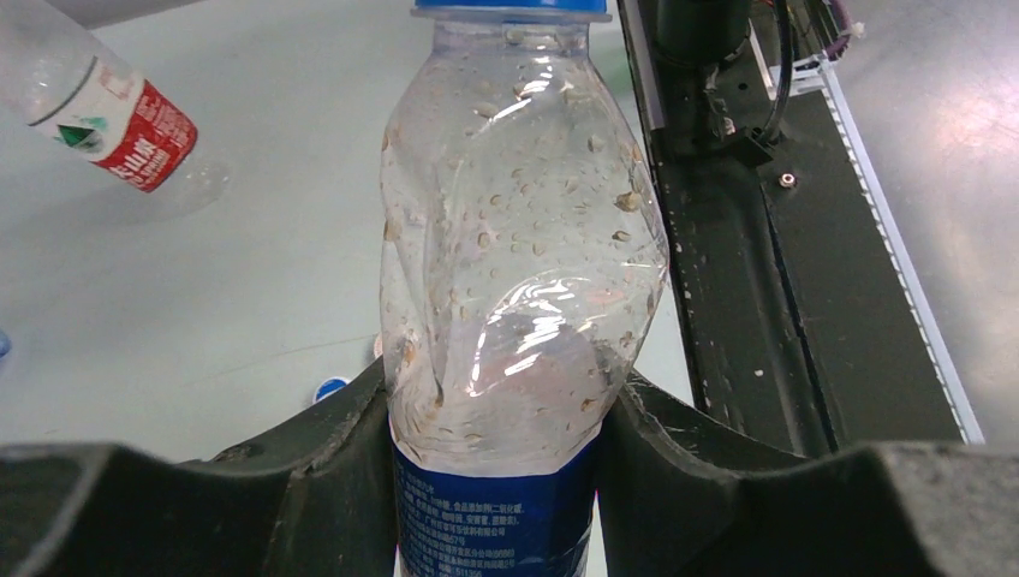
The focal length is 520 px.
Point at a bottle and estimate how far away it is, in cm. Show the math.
Position in the image: (76, 90)
Opposite edges: (69, 147), (133, 69)
Span in pixels = √((133 − 69)² + (147 − 69)²) = 101 px
True span ≈ 7.1 cm
Depth = focal length × true span / span in pixels = 520 × 7.1 / 101 = 36.6 cm
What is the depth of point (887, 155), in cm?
33.0
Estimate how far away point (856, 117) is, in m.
0.345
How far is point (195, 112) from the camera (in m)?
0.499
